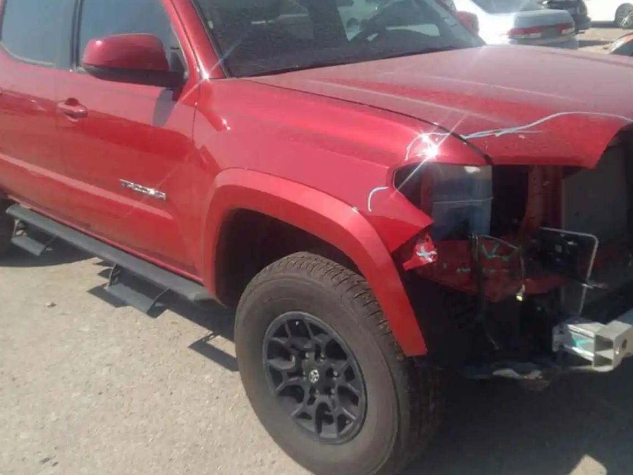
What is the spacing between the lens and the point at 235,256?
3456mm

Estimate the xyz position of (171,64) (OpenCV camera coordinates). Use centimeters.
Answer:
(-63, -75, 358)

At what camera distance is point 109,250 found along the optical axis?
431cm

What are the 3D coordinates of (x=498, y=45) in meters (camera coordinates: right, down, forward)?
(0.98, -1.03, 4.32)

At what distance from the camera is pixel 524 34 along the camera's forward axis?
1223cm

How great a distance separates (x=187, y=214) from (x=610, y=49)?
943 cm

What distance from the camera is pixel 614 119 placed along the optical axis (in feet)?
8.86

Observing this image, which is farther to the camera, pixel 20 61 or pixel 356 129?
pixel 20 61

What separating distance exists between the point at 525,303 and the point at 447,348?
0.33m

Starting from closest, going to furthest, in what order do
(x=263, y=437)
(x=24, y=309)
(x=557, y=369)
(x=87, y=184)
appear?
(x=557, y=369), (x=263, y=437), (x=87, y=184), (x=24, y=309)

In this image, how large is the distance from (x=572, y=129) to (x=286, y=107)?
1.04 metres

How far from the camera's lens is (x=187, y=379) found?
409cm

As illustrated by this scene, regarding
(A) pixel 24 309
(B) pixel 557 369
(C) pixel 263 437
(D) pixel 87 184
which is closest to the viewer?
(B) pixel 557 369

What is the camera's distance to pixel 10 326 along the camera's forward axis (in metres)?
4.88

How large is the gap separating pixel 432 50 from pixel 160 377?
2110 mm

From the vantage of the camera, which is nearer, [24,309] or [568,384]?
[568,384]

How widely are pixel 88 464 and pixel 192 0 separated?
2.02 meters

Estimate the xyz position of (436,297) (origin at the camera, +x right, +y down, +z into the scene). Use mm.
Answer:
(401, 200, 2732)

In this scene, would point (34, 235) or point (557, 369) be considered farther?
point (34, 235)

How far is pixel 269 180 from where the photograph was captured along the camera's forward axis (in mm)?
3001

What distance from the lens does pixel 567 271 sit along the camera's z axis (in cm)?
277

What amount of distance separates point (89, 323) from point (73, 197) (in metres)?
0.82

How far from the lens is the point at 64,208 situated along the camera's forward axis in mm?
4617
